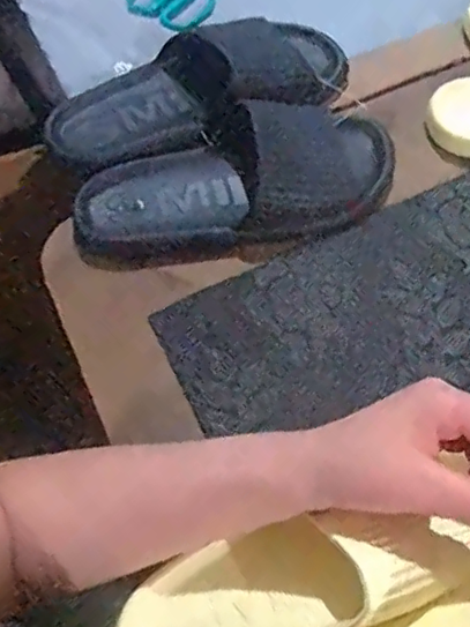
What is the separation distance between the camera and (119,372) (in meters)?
0.597

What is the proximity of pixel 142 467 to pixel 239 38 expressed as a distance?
389 millimetres

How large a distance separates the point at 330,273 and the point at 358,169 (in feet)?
0.337

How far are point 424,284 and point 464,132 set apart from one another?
0.547ft

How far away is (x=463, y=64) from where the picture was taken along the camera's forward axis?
662mm

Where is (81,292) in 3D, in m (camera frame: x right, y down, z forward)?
(-0.123, -0.018, 0.570)

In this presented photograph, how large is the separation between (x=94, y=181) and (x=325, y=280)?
0.213m

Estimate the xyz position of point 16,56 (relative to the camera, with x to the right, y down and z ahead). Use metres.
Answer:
(-0.265, -0.317, 0.850)

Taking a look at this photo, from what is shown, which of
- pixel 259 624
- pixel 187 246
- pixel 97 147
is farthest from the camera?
pixel 97 147

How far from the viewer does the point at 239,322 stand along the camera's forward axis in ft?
1.797

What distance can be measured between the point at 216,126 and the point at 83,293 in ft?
0.610

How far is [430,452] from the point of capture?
341 millimetres

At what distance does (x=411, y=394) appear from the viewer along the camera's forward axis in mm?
358

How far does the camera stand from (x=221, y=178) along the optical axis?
59.3 cm

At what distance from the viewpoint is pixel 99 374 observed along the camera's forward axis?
1.921 feet

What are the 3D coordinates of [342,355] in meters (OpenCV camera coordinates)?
(0.086, 0.032, 0.535)

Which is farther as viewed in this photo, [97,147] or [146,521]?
[97,147]

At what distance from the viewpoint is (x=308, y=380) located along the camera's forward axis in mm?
530

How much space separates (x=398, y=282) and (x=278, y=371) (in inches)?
4.90

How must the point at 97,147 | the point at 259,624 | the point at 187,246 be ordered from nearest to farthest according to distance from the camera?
the point at 259,624 → the point at 187,246 → the point at 97,147

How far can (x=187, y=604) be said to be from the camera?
1.355ft

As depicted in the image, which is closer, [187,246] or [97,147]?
[187,246]
